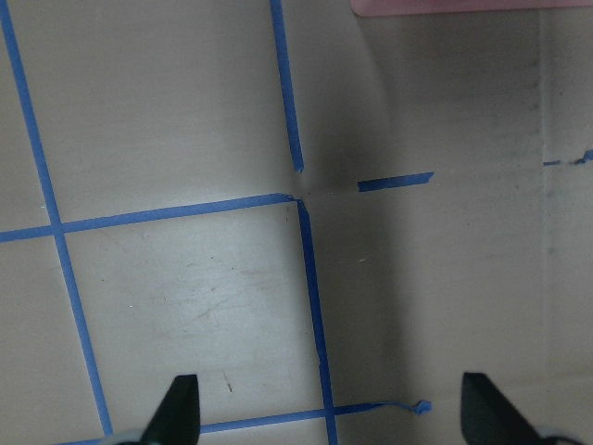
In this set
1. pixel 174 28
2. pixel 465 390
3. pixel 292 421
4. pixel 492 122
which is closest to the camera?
pixel 465 390

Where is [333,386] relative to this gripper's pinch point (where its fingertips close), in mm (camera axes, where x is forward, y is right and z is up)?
(304, 24, -117)

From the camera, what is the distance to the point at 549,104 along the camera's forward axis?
16.10 inches

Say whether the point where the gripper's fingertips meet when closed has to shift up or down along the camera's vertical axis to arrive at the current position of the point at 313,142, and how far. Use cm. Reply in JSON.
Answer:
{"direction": "up", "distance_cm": 13.6}

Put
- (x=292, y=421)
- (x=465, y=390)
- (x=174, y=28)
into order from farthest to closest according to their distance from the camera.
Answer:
(x=292, y=421)
(x=174, y=28)
(x=465, y=390)

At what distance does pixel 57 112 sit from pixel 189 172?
13.1 cm

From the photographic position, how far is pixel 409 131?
0.411 metres

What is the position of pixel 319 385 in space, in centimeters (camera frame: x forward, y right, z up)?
(46.3, 2.2, -17.3)

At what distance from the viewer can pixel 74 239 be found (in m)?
0.423

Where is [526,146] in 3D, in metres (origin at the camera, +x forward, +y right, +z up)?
(0.417, 0.221, 0.075)

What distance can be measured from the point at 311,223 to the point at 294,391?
0.186 metres

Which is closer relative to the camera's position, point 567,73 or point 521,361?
point 567,73

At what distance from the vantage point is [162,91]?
1.301ft

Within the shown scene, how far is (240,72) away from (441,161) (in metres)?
0.209

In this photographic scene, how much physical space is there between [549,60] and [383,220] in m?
0.214

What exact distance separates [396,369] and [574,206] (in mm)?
247

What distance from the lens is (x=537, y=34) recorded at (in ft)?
1.297

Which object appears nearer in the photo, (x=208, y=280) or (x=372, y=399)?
(x=208, y=280)

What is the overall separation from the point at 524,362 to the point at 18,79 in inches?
22.82

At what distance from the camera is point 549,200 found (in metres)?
0.429

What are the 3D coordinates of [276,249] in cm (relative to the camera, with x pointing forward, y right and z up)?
(43.1, -2.2, -2.6)

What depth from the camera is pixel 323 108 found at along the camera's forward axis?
0.404 m

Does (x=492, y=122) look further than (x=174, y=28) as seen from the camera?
Yes

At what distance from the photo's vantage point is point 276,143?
40.9cm

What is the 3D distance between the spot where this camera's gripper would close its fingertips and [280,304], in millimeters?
286

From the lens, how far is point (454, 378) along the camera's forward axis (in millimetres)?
467

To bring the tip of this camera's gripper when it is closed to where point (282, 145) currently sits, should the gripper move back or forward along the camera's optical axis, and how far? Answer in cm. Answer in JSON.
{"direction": "forward", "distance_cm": 24.9}
